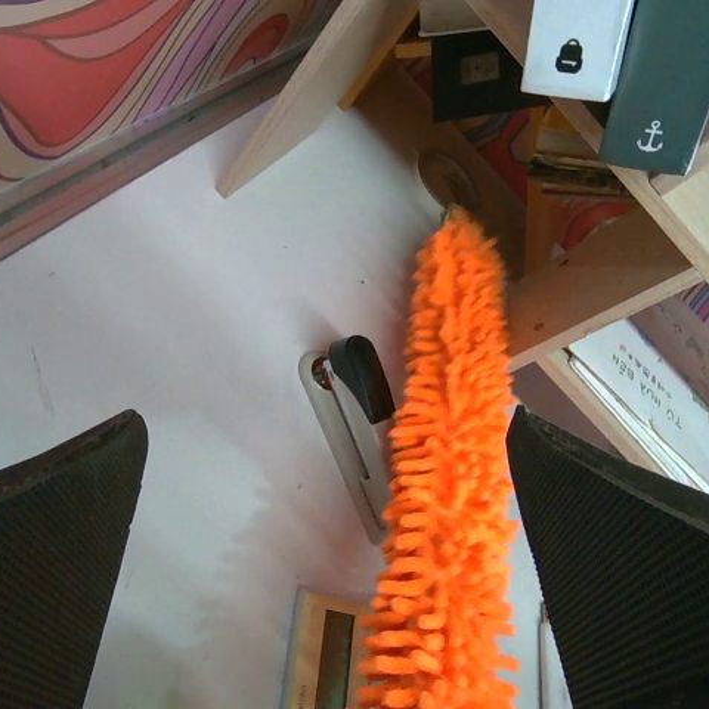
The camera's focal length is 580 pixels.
Question: What distance separates the stapler from the camera (cm)? Leave out the unit.
Answer: 41.7

Question: Give the lateral move that would center the gripper on the stapler. (in cm)
Answer: right by 1.0

